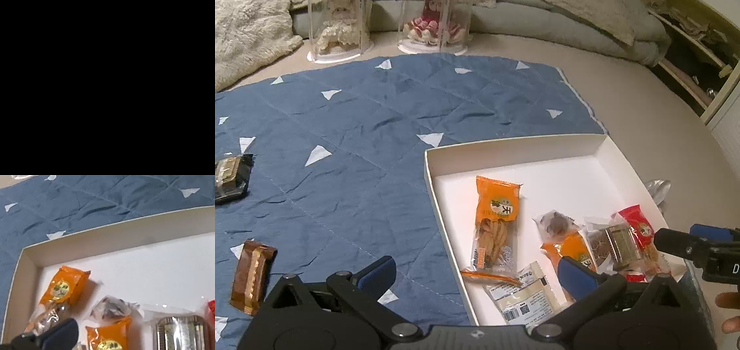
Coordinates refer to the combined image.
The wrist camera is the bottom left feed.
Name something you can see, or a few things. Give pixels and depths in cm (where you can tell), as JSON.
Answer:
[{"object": "white box", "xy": [123, 230], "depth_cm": 34.6}, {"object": "clear cake pack", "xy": [182, 344]}]

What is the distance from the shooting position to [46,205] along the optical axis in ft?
1.70

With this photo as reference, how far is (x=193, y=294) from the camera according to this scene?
0.28 meters

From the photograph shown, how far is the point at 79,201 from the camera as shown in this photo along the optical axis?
48.6cm

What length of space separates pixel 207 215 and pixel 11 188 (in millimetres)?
577

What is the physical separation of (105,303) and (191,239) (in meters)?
0.17

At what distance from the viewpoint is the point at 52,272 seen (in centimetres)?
38.3

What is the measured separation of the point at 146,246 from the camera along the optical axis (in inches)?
14.14

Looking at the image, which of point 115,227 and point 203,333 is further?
point 115,227

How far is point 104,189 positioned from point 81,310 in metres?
0.28

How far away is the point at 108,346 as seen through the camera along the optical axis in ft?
0.79

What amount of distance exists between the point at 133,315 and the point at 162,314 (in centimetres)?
4.5

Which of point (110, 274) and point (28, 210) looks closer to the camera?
point (110, 274)

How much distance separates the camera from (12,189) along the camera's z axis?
25.34 inches

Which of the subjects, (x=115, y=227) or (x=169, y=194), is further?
(x=169, y=194)

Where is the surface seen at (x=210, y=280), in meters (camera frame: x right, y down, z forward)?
(0.136, 0.023, 0.290)

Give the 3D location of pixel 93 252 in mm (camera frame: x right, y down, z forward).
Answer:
(-22, -17, 373)

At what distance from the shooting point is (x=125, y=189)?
1.548 ft
